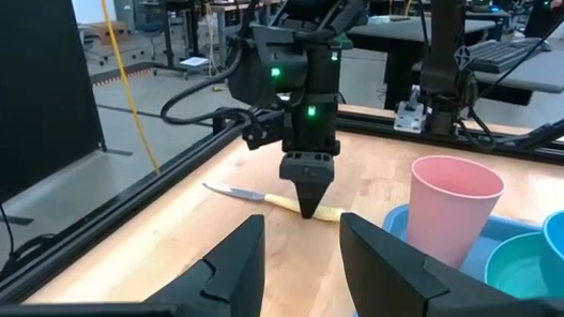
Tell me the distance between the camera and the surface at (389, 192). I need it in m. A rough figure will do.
around 0.5 metres
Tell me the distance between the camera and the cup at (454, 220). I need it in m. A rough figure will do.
around 0.3 metres
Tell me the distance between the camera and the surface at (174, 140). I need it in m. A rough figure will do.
around 2.8 metres
